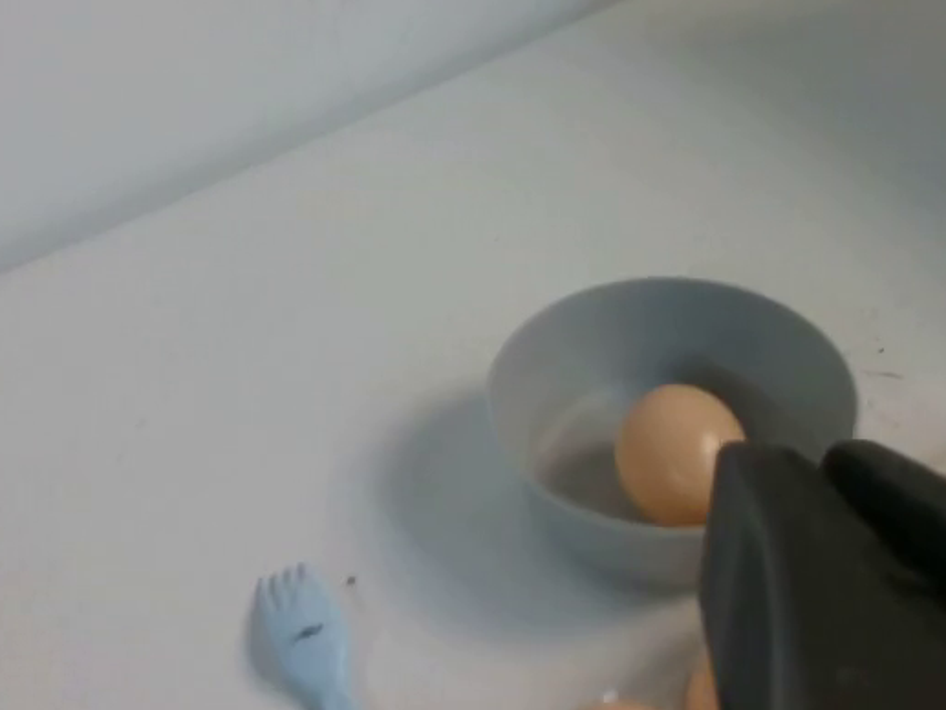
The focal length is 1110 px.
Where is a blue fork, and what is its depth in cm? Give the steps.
Location: (301, 615)
Edges: (276, 661), (346, 634)
Size in the image = sqrt((346 - 276)**2 + (661 - 634)**2) = 75 px
True size ~ 2.6 cm
Distance = focal length * true size / size in the image = 1110 * 2.6 / 75 = 38.5 cm
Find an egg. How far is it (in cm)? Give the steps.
Location: (674, 432)
Edges: (644, 514), (702, 390)
Size in the image = sqrt((702 - 644)**2 + (514 - 390)**2) = 137 px
True size ~ 5.2 cm
Distance = focal length * true size / size in the image = 1110 * 5.2 / 137 = 42.1 cm
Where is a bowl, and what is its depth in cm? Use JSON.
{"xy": [597, 350], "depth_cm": 45.4}
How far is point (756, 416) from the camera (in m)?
0.429
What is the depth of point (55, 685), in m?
0.408
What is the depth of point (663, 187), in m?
0.577
